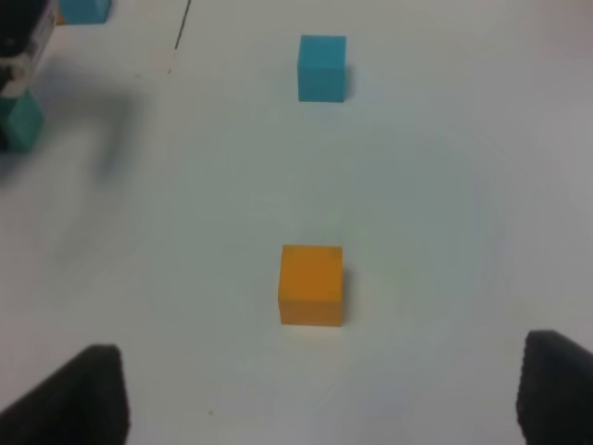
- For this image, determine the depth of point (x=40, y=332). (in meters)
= 0.38
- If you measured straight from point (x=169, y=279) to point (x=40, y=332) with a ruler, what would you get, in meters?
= 0.09
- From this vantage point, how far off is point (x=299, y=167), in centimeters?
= 47
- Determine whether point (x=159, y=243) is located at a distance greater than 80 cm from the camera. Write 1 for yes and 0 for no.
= 0
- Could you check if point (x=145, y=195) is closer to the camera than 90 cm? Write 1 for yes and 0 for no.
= 1
